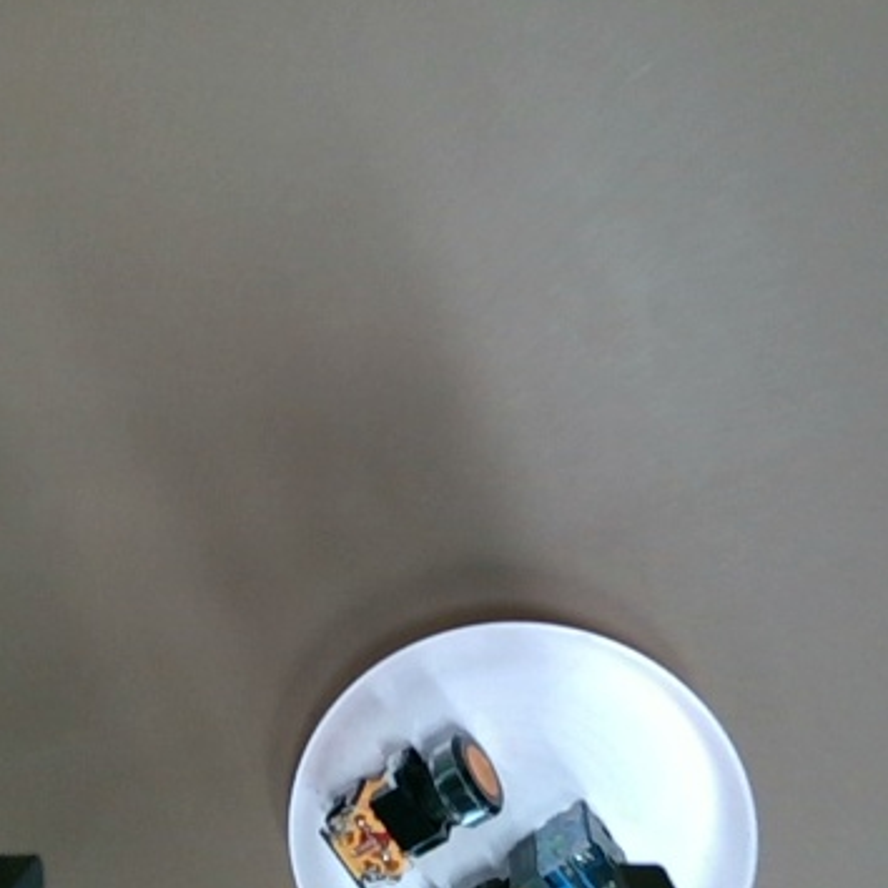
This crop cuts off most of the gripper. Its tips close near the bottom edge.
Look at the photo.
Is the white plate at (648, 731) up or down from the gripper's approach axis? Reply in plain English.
To aim directly at the white plate at (648, 731), the end effector must shift, in its own frame, down.
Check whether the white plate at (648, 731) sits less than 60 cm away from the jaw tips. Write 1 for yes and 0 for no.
1
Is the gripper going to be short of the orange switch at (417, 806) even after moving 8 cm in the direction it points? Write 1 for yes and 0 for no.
1
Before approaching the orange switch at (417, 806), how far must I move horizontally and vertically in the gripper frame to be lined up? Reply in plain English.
In the tool frame, pointing the fingers straight at the orange switch at (417, 806) calls for a shift of 0.018 m right and 0.068 m down.
